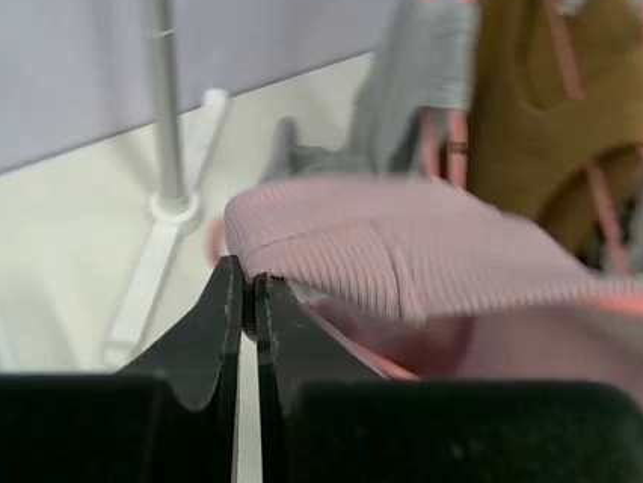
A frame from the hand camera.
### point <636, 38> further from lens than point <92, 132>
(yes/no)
No.

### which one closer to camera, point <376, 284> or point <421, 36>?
Point <376, 284>.

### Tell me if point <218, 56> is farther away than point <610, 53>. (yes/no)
Yes.

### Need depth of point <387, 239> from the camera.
15.9 cm.

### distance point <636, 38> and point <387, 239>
25.2 cm.

